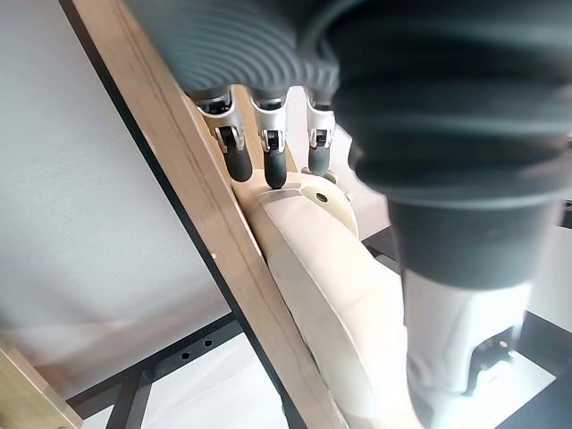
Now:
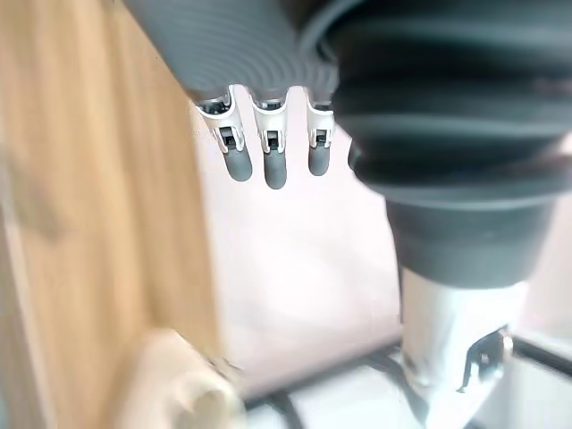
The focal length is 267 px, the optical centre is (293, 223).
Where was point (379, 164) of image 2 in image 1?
on the gripper
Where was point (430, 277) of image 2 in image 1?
on the gripper
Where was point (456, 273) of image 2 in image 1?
on the gripper
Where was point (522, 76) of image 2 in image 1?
on the gripper
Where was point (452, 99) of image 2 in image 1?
on the gripper
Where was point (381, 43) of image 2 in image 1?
on the gripper
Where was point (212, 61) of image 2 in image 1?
on the gripper
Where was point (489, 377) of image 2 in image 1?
on the gripper
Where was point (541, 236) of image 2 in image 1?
on the gripper
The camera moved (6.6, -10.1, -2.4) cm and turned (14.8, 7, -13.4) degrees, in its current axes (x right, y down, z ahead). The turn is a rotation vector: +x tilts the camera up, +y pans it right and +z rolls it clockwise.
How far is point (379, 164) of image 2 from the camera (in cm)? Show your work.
In image 1: it moves with the camera, so can't triangulate
Depth ≈ 6.1 cm
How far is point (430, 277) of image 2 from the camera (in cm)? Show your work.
In image 1: it moves with the camera, so can't triangulate
Depth ≈ 7.0 cm
